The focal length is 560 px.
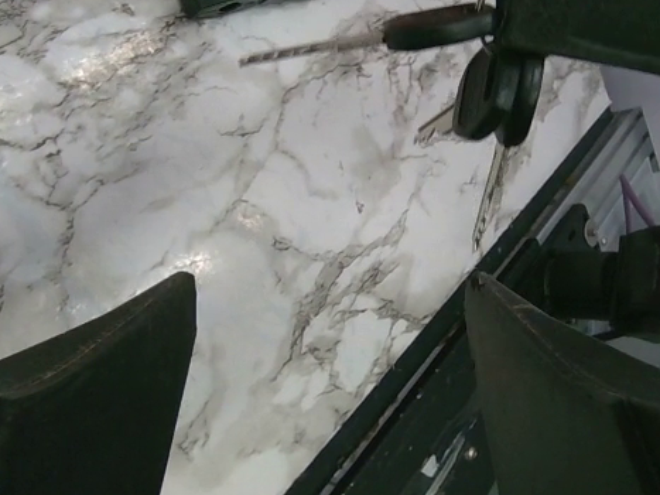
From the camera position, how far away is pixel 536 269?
0.502 metres

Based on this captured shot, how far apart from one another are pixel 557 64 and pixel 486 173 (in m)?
0.183

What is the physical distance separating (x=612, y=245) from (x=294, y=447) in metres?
0.458

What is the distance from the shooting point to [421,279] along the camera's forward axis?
1.363 feet

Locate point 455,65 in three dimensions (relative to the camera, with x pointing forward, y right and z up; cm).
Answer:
(44.6, 10.4, 15.0)

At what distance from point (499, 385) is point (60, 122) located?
0.761 ft

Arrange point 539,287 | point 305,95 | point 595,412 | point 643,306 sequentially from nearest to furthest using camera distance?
point 595,412, point 305,95, point 643,306, point 539,287

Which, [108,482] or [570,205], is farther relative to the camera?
[570,205]

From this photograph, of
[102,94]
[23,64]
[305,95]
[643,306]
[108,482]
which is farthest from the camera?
[643,306]

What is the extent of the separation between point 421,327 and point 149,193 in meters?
0.224

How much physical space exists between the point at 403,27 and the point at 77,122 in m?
0.208

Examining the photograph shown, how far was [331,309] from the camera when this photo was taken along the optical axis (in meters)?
0.361

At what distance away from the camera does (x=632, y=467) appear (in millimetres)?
61

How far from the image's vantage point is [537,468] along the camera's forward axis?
0.093 meters

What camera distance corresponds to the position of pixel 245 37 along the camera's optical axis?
321 millimetres

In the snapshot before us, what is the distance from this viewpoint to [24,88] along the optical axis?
0.818ft

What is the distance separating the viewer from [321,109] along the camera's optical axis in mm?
357

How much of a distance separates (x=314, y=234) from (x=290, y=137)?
0.062m

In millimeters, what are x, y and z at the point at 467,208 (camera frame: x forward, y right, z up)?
(453, 114, 32)

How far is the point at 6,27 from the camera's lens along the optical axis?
245 mm

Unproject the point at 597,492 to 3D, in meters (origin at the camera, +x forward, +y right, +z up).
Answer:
(0.071, 0.034, -0.031)

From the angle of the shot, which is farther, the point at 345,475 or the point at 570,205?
the point at 570,205

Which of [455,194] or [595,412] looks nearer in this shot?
[595,412]
